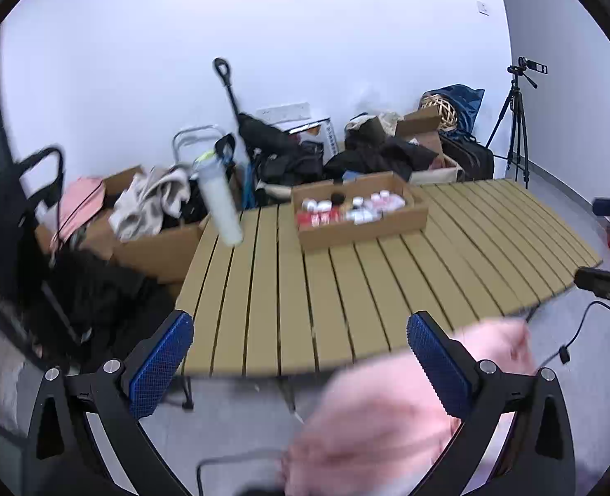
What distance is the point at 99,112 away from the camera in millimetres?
899

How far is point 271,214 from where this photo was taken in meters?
0.73

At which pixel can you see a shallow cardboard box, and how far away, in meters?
[363, 228], 0.546 meters

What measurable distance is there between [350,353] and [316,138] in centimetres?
97.2

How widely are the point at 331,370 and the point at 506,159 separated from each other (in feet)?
4.91

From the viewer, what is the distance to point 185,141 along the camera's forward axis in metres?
1.10

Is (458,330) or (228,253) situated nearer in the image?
(458,330)

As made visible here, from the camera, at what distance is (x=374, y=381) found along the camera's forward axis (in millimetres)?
288

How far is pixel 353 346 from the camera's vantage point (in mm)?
377

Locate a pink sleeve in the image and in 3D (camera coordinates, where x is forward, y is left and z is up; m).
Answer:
[383, 422], at (0.241, -0.095, -0.209)

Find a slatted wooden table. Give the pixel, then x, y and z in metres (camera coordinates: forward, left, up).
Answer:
(342, 290), at (0.473, -0.071, -0.080)

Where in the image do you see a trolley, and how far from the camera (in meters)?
(260, 142), 0.937 meters

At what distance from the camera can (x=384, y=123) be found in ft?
2.83

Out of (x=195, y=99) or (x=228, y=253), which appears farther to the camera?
(x=195, y=99)

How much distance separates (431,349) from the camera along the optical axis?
85 millimetres

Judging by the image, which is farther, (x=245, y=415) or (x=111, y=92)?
(x=111, y=92)

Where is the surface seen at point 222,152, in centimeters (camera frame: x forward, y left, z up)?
(91.4, 32.4, 37.4)

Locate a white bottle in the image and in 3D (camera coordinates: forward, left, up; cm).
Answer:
[221, 208], at (56.7, 19.6, 9.3)

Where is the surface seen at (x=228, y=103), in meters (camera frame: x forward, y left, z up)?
(1.019, 0.359, 0.677)

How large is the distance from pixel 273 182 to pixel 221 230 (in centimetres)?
33.1

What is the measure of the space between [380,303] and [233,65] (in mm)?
1151

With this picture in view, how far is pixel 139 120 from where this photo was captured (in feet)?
3.24

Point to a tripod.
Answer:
[515,121]
